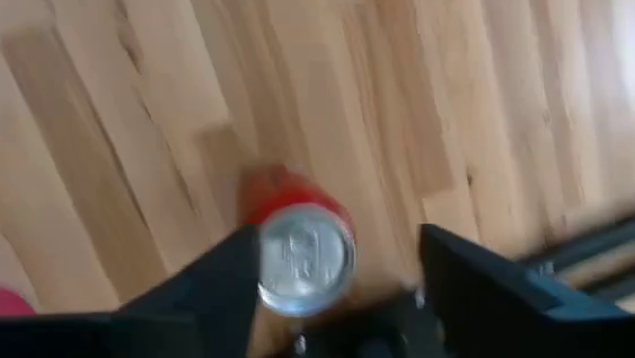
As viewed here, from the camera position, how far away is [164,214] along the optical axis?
11.20 inches

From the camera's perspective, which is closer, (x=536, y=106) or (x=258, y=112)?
(x=258, y=112)

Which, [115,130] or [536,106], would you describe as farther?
[536,106]

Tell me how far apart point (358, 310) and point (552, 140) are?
0.230m

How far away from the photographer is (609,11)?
0.314m

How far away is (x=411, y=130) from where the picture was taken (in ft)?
1.000

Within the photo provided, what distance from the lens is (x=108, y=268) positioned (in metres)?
0.285

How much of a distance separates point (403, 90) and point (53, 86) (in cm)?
26.1

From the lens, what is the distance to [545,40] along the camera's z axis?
310 millimetres

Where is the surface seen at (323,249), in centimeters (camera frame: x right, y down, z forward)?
(0.3, 3.4, 17.8)

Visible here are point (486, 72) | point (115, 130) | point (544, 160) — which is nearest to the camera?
point (115, 130)

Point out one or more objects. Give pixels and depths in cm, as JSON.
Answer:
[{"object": "red can", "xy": [302, 254], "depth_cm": 17.6}]

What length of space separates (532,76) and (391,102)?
129 millimetres

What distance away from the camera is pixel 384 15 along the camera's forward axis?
0.285 m

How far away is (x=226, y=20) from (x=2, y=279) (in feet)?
0.845

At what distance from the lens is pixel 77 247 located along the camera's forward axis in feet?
0.913

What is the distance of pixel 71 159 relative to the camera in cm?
26.7

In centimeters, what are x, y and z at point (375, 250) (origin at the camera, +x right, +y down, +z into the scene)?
(5.0, 6.1, 31.8)
